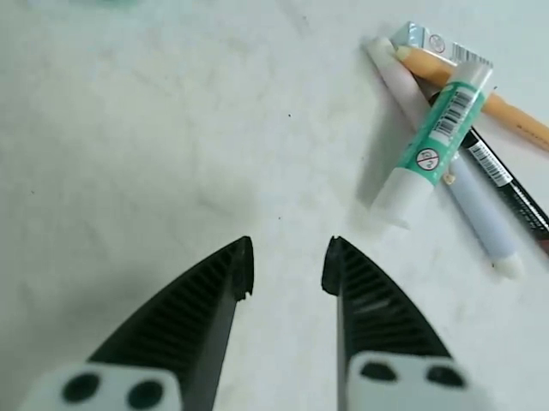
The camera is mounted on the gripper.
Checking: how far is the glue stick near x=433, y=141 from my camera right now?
Approximately 17.3 cm.
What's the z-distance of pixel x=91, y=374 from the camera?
That's 7.5 cm.
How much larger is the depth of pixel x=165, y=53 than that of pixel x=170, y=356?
About 7.8 cm further away.
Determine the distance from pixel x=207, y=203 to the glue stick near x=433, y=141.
10.3 cm or so.
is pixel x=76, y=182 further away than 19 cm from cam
No
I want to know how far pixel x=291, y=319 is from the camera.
Approximately 15.9 cm.
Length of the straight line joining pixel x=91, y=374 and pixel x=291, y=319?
Best guess: 9.4 cm.
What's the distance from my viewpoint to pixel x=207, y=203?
Its depth is about 15.6 cm.
